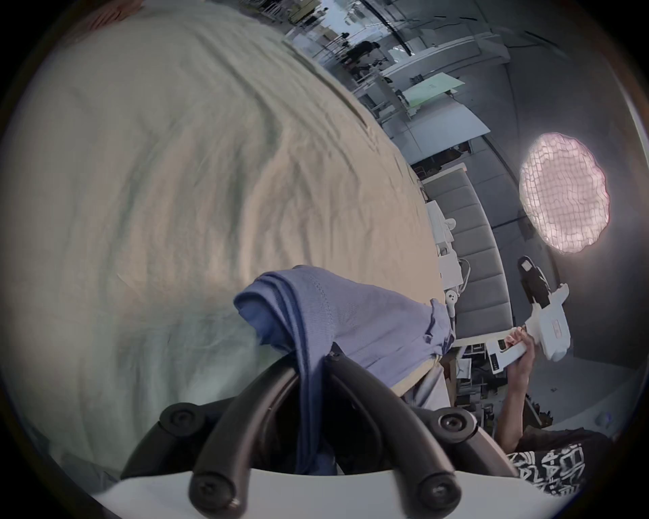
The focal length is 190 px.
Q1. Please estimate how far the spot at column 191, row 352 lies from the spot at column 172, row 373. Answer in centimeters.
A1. Roughly 2.0 cm.

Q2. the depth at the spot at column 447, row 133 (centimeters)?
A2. Roughly 222.8 cm.

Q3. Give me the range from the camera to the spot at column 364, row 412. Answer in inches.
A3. Roughly 2.0 in.

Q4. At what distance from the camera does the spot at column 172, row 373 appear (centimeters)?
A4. Roughly 8.1 cm.

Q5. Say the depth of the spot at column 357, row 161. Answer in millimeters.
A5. Roughly 386 mm.

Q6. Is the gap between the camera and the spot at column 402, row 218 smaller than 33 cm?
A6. No.

